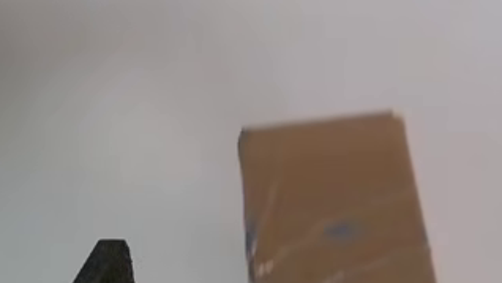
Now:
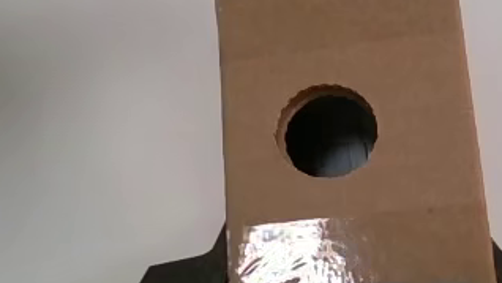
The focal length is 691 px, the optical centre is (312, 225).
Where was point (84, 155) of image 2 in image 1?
[70, 129]
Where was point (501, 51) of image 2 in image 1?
out of view
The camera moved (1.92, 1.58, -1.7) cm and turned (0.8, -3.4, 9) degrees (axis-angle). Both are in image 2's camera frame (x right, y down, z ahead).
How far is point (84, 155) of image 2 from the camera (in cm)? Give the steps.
In image 1: (70, 129)
Lens distortion: small
With the camera's turn undone = (70, 129) rotated by (-0.8, 3.4, -9) degrees = (104, 176)
Disparity in y = 176 - 155 = 21 px
Pixels from centre = 176 - 225 = -49 px
Depth = (focal length · move down - pixels from centre · move ahead) / disparity = (691 · 1.58 - (-49) · (-1.7)) / 21 = (1091.78 - 83.3) / 21 = 1008.48 / 21 = 48.0 cm
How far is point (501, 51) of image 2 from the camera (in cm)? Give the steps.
In image 1: out of view, so can't triangulate
Depth ≈ 48.2 cm
